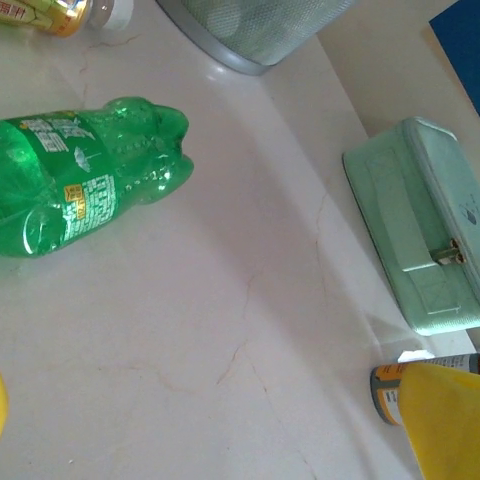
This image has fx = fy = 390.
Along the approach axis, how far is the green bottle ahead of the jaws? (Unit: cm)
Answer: about 8.1 centimeters
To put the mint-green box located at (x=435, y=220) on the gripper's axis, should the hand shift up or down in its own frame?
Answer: down
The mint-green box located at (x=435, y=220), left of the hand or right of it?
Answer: right
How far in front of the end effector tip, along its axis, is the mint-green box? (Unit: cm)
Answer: about 31.4 centimeters
